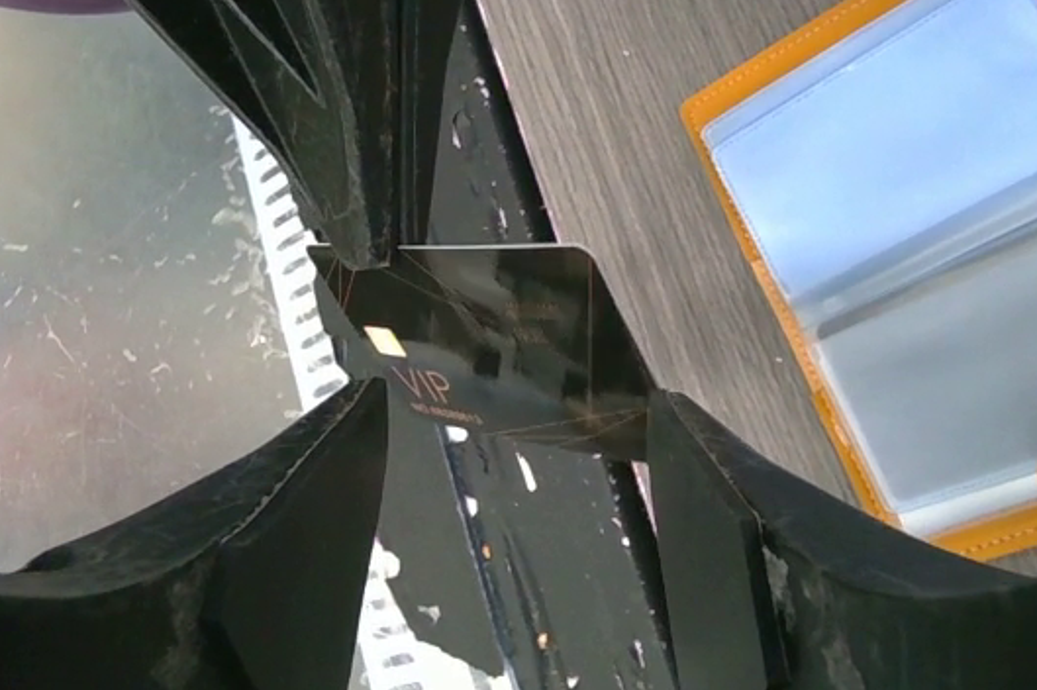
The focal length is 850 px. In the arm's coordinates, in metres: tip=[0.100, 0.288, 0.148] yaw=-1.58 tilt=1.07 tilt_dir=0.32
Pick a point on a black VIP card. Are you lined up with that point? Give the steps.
Black VIP card: pixel (489, 332)
Where the gripper would land if it went straight down: (559, 399)
Offset right in the image ≈ -0.012 m
Offset up in the image ≈ 0.014 m
Image right, in the arm's axes = (cos(yaw), sin(yaw)) = (cos(-1.58), sin(-1.58)) = (-0.009, -1.000)
Image up, in the arm's axes = (-sin(yaw), cos(yaw)) = (1.000, -0.009)
Move = offset right · image right + offset up · image up = -0.012 · (-0.009, -1.000) + 0.014 · (1.000, -0.009) = (0.014, 0.012) m
Target = tip + move = (0.100, 0.288) + (0.014, 0.012) = (0.114, 0.300) m
Distance to move = √(0.014² + 0.012²) = 0.018 m
Lined up (within 0.02 m)? 0.018 < 0.02, so yes
